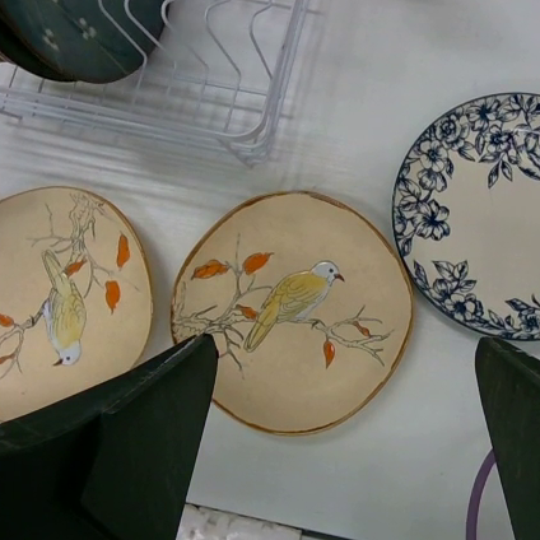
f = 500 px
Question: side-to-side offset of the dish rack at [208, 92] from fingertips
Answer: 13.0 centimeters left or so.

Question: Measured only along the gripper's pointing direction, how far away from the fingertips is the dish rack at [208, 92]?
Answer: 35.7 centimeters forward.

